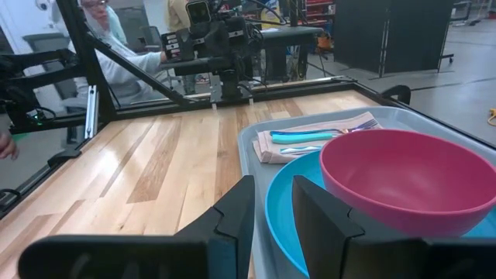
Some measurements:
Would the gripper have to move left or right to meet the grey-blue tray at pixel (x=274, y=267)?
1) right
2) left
1
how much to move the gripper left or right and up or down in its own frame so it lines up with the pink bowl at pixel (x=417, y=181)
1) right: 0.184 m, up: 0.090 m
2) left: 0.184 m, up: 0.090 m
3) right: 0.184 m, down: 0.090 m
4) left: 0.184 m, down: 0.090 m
3
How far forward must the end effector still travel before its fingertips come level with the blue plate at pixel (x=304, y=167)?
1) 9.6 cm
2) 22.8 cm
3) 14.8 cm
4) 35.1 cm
2
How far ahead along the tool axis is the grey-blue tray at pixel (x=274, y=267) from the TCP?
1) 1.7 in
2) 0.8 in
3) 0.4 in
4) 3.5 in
4
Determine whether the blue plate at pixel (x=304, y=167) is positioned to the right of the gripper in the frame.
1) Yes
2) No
1
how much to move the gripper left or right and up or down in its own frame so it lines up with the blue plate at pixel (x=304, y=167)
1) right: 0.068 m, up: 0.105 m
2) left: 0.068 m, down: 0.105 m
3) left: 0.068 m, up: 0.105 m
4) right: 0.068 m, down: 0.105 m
4
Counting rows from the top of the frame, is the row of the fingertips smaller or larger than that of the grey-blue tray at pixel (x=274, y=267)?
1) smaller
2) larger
1
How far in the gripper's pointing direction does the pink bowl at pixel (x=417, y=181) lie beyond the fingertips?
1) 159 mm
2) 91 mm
1
